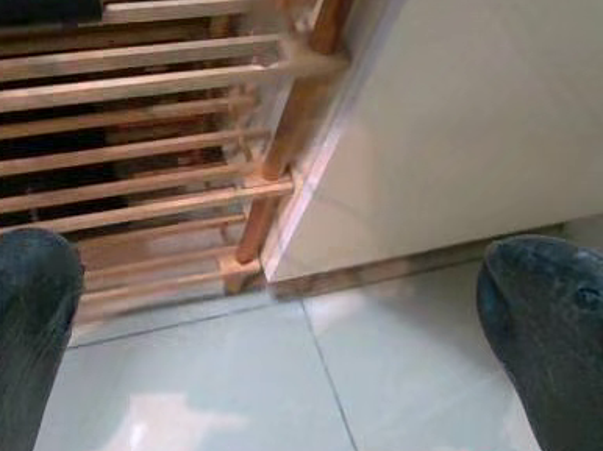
what is distance of point (x=197, y=303) to the camera
A) 0.481 m
B) 0.274 m
C) 0.847 m
=> C
Let me know the depth of point (x=360, y=370).
A) 0.874 m
B) 2.665 m
C) 1.526 m
=> A
Would you say point (x=281, y=49) or point (x=349, y=375) is farther from the camera?
A) point (x=349, y=375)
B) point (x=281, y=49)
=> A
Range to point (x=281, y=264)?
A) 0.559 m
B) 1.108 m
C) 0.787 m
=> C
Measure point (x=281, y=49) to point (x=281, y=264), straight line.
A) 0.507 m
B) 0.347 m
=> B
